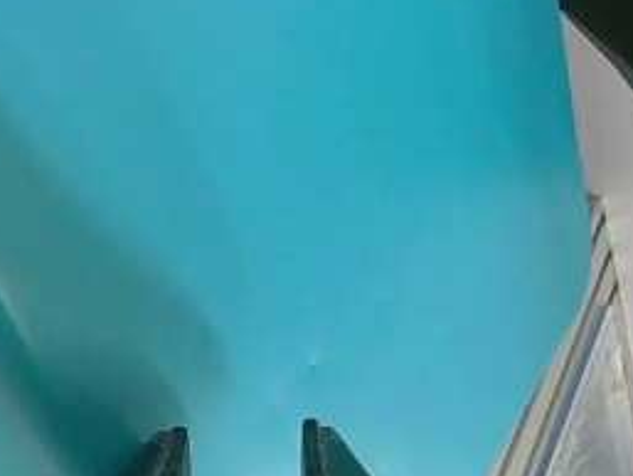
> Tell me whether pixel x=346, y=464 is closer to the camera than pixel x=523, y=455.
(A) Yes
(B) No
A
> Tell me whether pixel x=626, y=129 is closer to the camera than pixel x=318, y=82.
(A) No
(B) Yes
A
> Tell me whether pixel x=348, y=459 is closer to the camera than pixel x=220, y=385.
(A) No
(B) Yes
B
